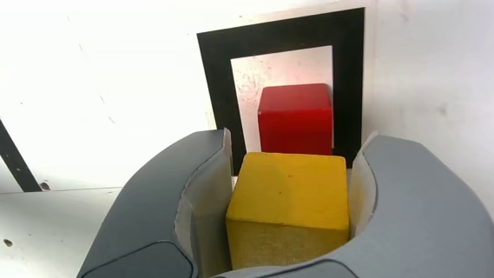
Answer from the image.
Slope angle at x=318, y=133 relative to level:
3°
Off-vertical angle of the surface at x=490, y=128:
90°
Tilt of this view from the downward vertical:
29°
